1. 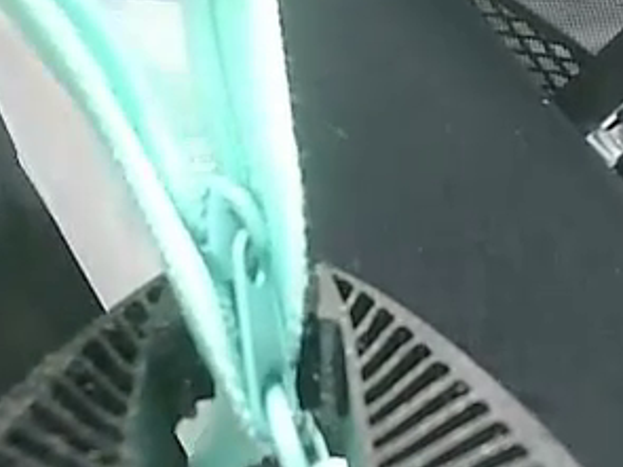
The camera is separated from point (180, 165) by 5.1 inches.
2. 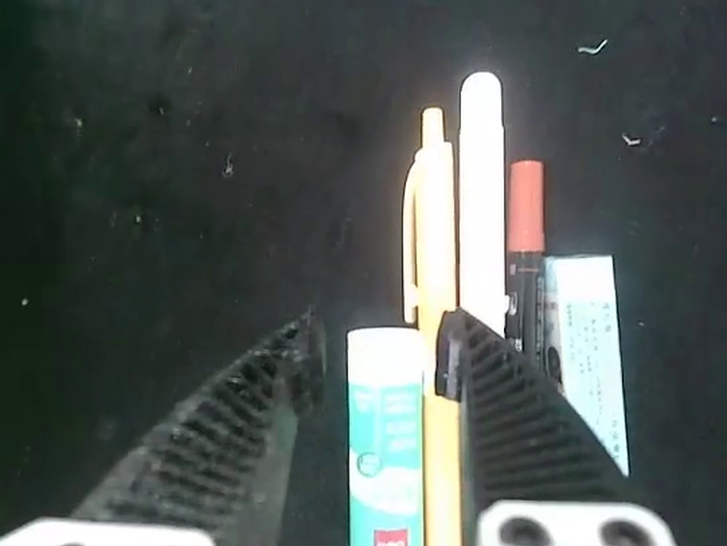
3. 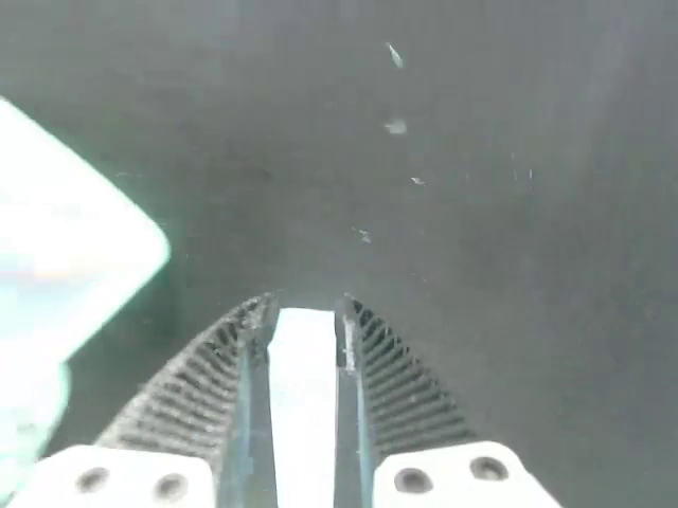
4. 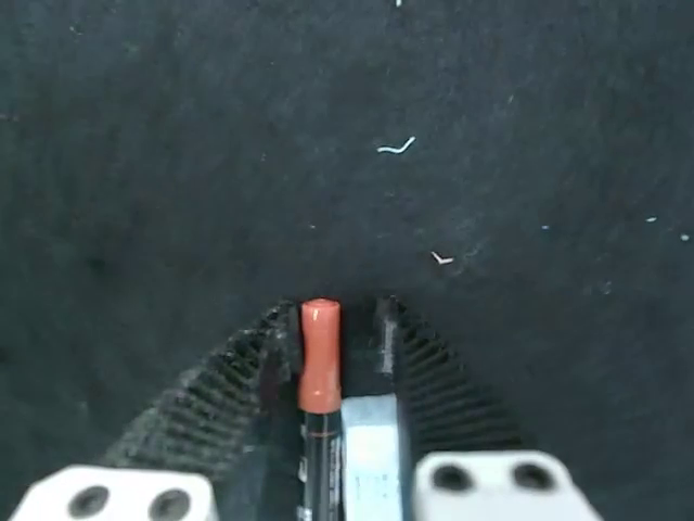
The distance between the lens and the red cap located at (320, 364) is 4.6 inches.
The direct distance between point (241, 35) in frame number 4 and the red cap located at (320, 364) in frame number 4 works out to 3.1 inches.
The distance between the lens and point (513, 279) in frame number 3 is 10.8 inches.
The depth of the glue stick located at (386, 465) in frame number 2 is 6.2 inches.
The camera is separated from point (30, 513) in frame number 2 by 6.8 inches.
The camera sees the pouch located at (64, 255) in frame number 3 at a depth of 9.8 inches.
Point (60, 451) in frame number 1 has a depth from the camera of 3.9 inches.
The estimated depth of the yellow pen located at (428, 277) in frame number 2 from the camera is 6.8 inches.
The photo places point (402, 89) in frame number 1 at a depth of 17.8 inches.
